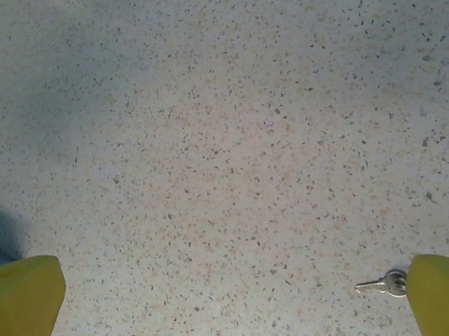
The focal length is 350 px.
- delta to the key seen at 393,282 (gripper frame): right: 9.5 cm, down: 9.1 cm and forward: 7.8 cm
